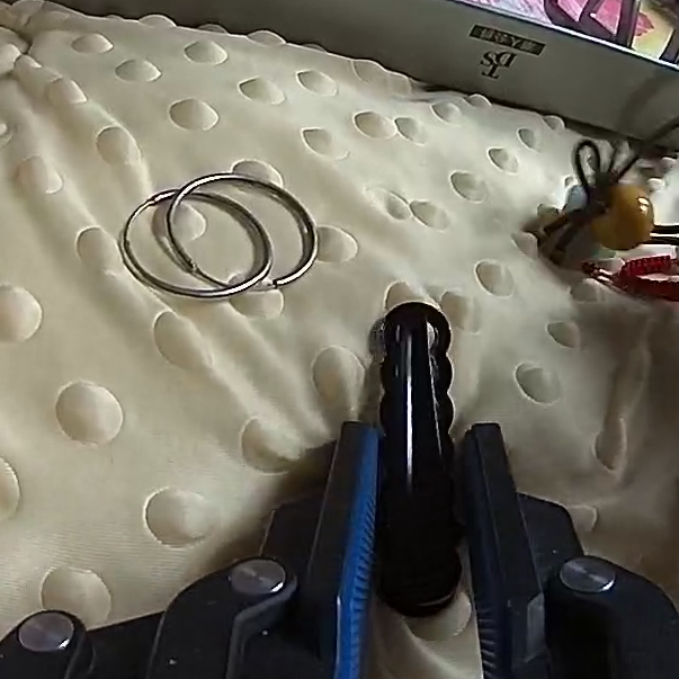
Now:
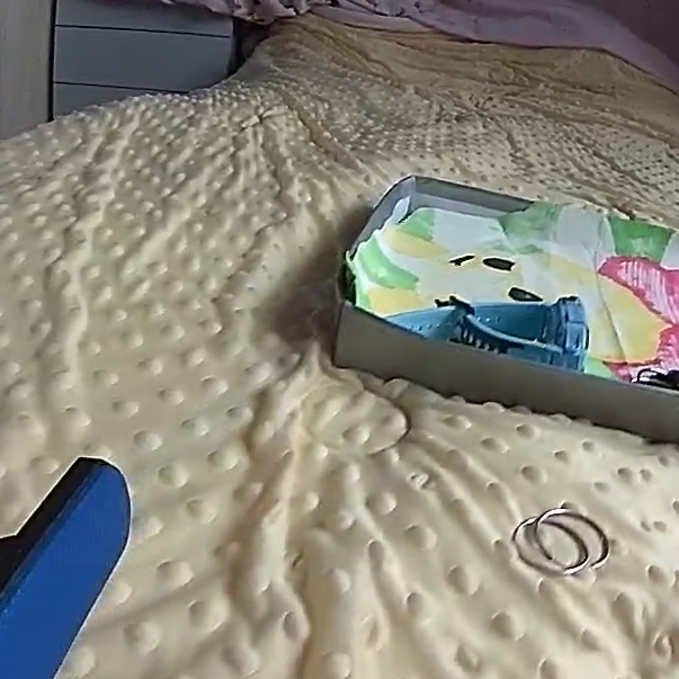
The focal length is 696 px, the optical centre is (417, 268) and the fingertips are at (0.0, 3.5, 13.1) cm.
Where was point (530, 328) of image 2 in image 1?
out of view
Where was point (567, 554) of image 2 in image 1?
[229, 260]
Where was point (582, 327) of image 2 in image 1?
out of view
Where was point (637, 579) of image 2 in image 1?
[367, 311]
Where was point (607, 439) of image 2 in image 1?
[346, 72]
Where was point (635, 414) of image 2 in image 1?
[398, 37]
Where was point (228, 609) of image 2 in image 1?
out of view
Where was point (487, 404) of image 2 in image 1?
[150, 18]
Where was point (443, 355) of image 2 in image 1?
out of view
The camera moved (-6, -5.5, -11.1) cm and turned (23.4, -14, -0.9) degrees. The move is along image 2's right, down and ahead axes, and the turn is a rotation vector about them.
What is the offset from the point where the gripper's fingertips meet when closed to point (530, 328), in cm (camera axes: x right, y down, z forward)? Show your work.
Same point in image 1: out of view, so can't triangulate
Estimated depth ≈ 38.1 cm
Right of the camera = (x - centre x) * depth / focal length = (530 - 417) * 38.1 / 696 = 6.2 cm
Down from the camera = (y - centre y) * depth / focal length = (328 - 268) * 38.1 / 696 = 3.3 cm
From the fingertips = (right, down, depth) - fingertips = (6.2, 3.3, 38.1) - (0.0, 3.5, 13.1) = (6.2, -0.2, 25.0) cm
Between the fingers? no
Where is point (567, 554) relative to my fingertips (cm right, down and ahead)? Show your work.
Same point in image 1: (229, 260)
Lens distortion: too large to triangulate
Estimated depth ≈ 23.7 cm
Right of the camera ≈ 5.5 cm
Down from the camera ≈ 10.6 cm
From the fingertips = (right, down, depth) - fingertips = (5.5, 10.6, 23.7) - (0.0, 3.5, 13.1) = (5.5, 7.1, 10.6) cm
Between the fingers? no
